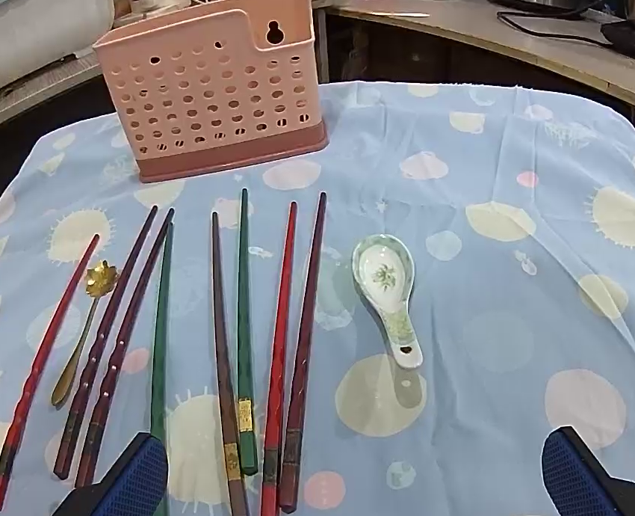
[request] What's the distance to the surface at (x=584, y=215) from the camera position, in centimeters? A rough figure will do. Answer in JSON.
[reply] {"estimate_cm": 31}
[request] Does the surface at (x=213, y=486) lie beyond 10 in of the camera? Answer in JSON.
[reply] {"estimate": false}
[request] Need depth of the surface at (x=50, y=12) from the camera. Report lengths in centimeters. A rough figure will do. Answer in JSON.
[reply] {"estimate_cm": 63}
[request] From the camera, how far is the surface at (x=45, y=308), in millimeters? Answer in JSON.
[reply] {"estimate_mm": 307}
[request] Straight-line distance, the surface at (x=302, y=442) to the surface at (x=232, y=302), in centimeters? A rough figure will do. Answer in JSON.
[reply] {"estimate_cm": 11}
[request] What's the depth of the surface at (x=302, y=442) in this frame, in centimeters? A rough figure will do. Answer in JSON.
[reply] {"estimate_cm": 21}
